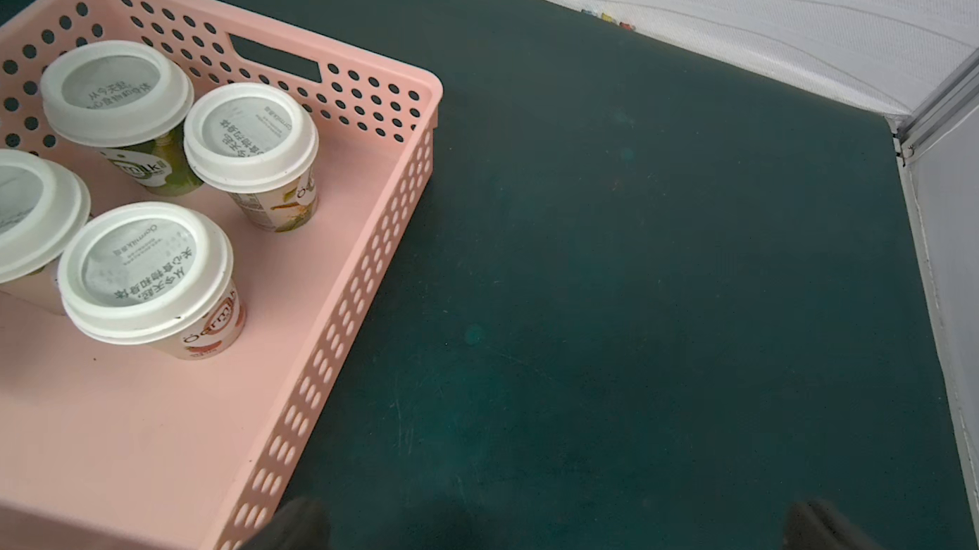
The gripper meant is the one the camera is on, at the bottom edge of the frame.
Question: Which is closest to the pincers, the pink basket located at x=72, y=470 or the white-lidded yogurt cup located at x=147, y=265?
Answer: The white-lidded yogurt cup.

